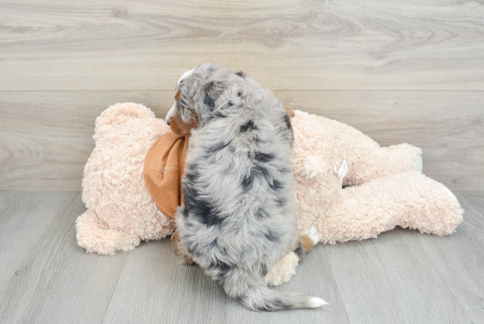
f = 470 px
The distance of the teddy bear near (322,185) from the puppy near (237,184) is about 0.163 m.
The depth of the brown fabric bib near (171,175) is 0.651 m.
How much farther the teddy bear near (322,185) is than the puppy near (237,184) from the camera: 0.109 m.
